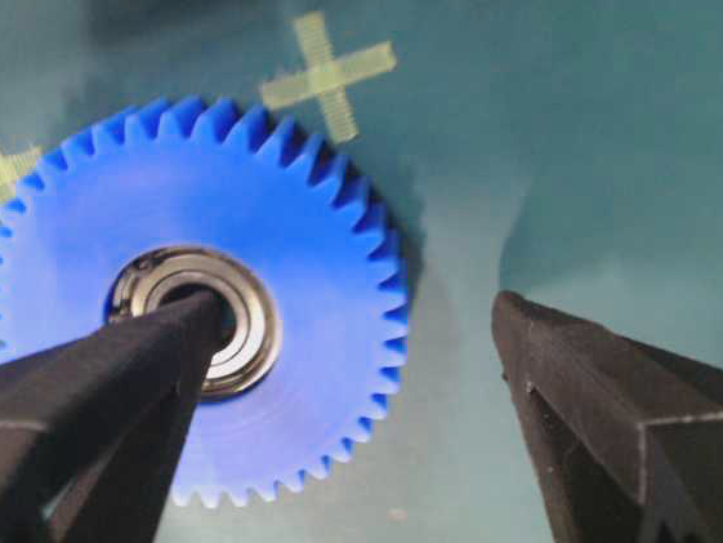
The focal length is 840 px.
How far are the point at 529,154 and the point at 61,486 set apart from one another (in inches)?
4.41

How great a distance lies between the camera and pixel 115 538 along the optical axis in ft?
0.380

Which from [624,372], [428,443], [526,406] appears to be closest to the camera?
[624,372]

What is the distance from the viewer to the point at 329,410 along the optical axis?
168mm

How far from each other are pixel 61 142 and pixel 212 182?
4.0 centimetres

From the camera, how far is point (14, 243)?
159mm

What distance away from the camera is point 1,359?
0.168m

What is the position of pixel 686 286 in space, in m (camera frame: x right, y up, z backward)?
(0.069, -0.003, -0.177)

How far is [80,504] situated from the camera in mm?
119

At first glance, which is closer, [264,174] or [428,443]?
[264,174]

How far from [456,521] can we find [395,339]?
58 millimetres

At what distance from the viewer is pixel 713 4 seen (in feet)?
0.516

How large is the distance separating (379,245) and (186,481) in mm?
65

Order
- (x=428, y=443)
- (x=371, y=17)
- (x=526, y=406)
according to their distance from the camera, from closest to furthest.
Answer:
1. (x=526, y=406)
2. (x=371, y=17)
3. (x=428, y=443)

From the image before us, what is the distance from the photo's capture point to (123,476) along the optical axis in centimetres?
12.3

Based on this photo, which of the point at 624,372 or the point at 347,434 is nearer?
the point at 624,372

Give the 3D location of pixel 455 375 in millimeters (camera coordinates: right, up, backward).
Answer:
(21, -23, -186)

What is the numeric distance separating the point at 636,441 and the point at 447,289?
3.50 inches

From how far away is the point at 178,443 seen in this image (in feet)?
0.441

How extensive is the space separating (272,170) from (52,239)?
4.4 cm

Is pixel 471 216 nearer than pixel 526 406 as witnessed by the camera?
No

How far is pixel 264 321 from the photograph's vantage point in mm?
164

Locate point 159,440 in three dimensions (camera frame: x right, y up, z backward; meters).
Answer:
(-0.031, -0.026, -0.129)
